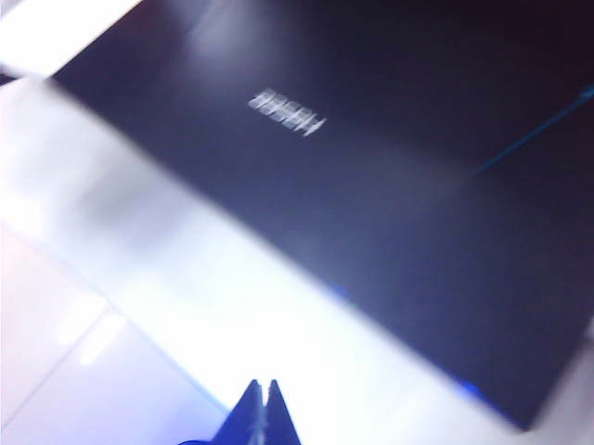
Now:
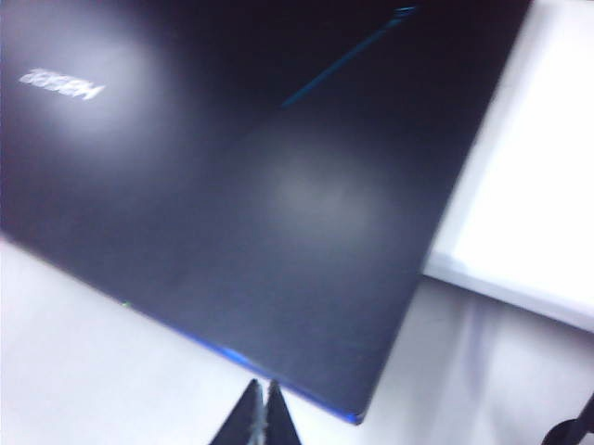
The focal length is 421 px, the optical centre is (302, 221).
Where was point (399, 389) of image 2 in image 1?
hidden
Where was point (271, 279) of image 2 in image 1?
[466, 321]
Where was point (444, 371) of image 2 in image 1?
[565, 389]
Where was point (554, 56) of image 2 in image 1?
out of view
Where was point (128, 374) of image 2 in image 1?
[313, 331]
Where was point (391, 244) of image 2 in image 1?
[563, 313]
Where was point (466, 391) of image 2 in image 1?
[579, 408]
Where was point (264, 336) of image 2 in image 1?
[460, 363]
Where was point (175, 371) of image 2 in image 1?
[349, 338]
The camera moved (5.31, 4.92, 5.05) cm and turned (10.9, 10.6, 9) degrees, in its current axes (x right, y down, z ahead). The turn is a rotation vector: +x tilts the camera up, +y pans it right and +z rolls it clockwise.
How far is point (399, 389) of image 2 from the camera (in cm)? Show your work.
Same point in image 1: hidden, so can't triangulate
Depth by eye ≈ 17.2 cm
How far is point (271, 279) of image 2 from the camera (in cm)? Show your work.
Same point in image 1: (466, 321)
Lens distortion: small
With the camera's turn undone = (466, 321) rotated by (-10.9, -10.6, -9) degrees = (408, 380)
Shift in x = 408 - 271 = 137 px
Pixels from centre = 408 - 302 = 106 px
Depth = (focal length × move right - pixels from centre × move ahead) / shift = (421 × 5.31 - 106 × 5.05) / 137 = (2235.51 - 535.3) / 137 = 1700.21 / 137 = 12.4 cm
